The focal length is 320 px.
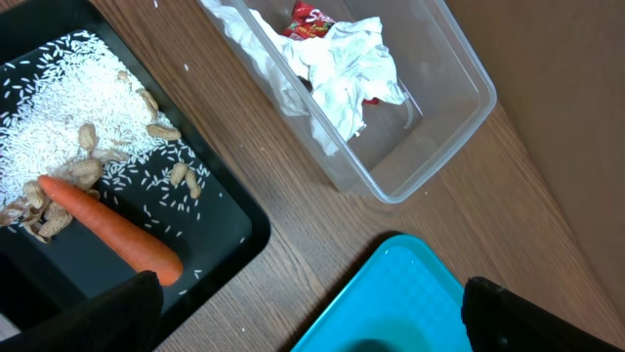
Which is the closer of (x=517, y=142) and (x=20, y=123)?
(x=20, y=123)

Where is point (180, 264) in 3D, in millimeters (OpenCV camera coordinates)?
(-119, 77, 280)

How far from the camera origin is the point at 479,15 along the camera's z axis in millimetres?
433

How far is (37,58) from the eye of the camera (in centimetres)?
27.3

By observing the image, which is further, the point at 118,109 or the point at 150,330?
the point at 118,109

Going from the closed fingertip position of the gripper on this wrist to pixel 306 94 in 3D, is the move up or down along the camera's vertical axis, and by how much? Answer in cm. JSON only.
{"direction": "up", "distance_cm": 10.3}

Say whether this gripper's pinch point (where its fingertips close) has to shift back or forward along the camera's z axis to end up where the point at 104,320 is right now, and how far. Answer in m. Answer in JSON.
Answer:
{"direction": "back", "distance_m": 0.025}

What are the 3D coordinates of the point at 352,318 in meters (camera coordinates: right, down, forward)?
(0.043, 0.159, 0.357)

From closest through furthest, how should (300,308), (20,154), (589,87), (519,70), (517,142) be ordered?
(20,154) → (300,308) → (589,87) → (519,70) → (517,142)

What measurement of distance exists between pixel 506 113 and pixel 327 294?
382mm

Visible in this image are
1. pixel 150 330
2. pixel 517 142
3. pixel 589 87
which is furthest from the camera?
pixel 517 142

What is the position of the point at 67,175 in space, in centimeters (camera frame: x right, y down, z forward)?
(-21.0, -0.2, 26.8)

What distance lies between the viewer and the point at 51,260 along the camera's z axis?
263 millimetres

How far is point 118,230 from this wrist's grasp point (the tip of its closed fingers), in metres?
0.232

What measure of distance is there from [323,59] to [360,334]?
0.304 metres

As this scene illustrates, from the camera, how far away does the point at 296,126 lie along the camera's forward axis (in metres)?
0.342

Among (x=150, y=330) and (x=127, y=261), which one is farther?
(x=127, y=261)

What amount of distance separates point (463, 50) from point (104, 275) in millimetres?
405

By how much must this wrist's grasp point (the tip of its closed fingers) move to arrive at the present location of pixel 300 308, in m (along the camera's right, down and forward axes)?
(-0.014, 0.106, 0.243)

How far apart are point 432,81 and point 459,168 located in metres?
0.132

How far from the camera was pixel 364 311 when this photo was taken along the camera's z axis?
1.193 ft

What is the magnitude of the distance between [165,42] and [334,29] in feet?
0.558

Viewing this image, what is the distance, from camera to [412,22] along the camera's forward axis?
1.150 feet

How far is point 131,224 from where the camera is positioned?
272 mm

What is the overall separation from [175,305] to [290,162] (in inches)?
7.06

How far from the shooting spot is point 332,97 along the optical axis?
1.113 feet

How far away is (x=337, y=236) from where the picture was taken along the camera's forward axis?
36.1cm
